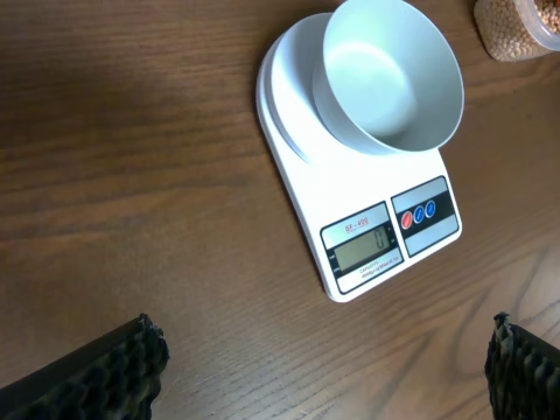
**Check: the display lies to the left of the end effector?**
no

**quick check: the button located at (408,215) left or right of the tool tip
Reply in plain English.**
With the gripper as reference, the button located at (408,215) sits to the right.

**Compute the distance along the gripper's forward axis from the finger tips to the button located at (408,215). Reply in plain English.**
To be level with the button located at (408,215), the gripper must still advance 225 millimeters.

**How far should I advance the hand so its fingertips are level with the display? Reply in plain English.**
The remaining forward travel before the fingers are even with the display is 195 millimeters.

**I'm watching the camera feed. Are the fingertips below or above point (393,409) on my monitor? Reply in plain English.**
The fingertips appear above point (393,409) in the image.

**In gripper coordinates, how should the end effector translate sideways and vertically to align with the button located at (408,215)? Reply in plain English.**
In the gripper's frame, pointing the fingers straight at the button located at (408,215) calls for a shift of 69 millimeters right and 77 millimeters down.

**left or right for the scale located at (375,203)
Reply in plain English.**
Measured against the claw, the scale lies right.

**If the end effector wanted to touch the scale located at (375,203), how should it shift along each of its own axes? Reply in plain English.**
The TCP reaches the scale located at (375,203) after a tool-frame translation of 38 millimeters right, 61 millimeters down and 214 millimeters forward.

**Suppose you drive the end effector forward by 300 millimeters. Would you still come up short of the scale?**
no

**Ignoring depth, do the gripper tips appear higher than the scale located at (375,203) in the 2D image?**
No.

